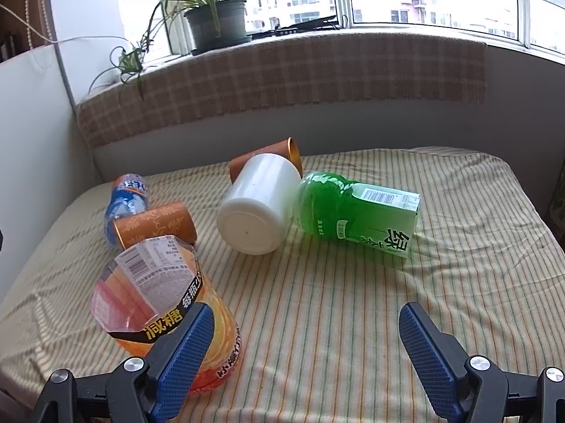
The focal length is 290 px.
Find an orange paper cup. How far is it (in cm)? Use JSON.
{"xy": [171, 219], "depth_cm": 28.2}
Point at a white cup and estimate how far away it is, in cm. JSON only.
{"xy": [254, 216], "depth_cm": 25.5}
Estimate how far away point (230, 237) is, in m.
0.278
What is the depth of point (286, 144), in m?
0.336
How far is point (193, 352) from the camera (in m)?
0.088
